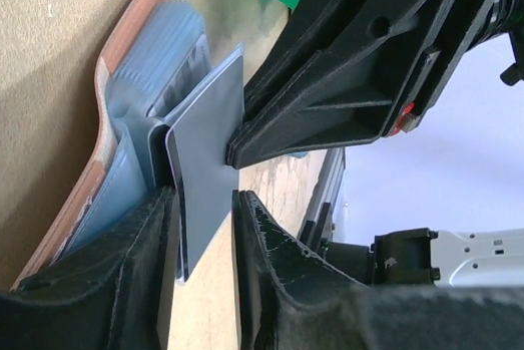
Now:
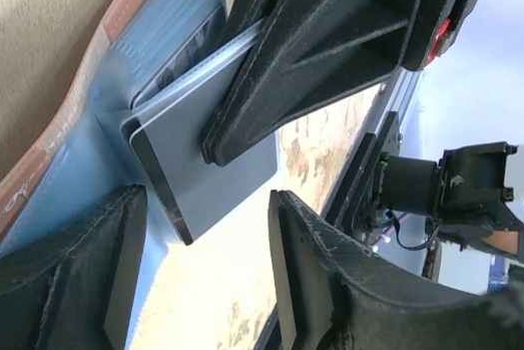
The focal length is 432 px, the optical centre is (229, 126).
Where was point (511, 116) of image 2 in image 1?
[419, 212]
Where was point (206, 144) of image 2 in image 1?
moved
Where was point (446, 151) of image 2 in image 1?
[376, 237]
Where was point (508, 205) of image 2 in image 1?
[436, 283]
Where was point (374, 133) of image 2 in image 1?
[314, 221]
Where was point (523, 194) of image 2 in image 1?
[448, 273]
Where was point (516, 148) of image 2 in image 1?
[437, 234]
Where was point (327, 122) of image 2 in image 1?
[284, 205]
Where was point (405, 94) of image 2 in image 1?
[333, 189]
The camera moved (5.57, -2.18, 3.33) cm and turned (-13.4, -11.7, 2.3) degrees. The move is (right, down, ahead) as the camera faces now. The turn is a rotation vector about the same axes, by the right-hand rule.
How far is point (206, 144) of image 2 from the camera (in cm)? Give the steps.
Match in image 1: it moved, so can't triangulate
Depth by eye ≈ 14.2 cm
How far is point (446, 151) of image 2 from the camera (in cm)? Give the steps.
Match in image 1: (376, 237)
Lens distortion: small
With the camera's turn undone = (376, 237) rotated by (13.4, 11.7, -2.3) degrees = (480, 131)
Shift in x = 480 - 446 = 34 px
Pixels from centre = 480 - 229 = 251 px
Depth = (focal length · move right - pixels from centre · move ahead) / shift = (432 · 5.57 - 251 · 3.33) / 34 = (2406.24 - 835.83) / 34 = 1570.41 / 34 = 46.2 cm
